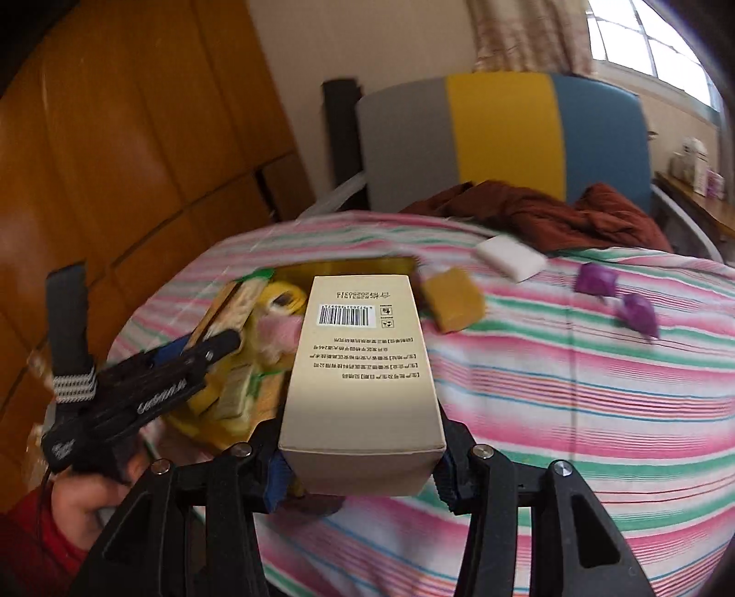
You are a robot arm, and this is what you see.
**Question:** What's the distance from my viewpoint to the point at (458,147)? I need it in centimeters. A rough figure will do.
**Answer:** 80cm.

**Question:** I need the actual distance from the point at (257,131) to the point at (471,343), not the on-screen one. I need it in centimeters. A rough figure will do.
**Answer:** 137cm.

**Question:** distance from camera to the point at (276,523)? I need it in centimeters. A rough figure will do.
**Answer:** 18cm.

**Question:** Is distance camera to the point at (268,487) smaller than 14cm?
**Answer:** Yes.

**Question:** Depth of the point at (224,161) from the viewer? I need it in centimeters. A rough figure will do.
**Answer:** 96cm.

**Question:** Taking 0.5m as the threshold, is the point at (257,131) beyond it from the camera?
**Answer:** Yes.

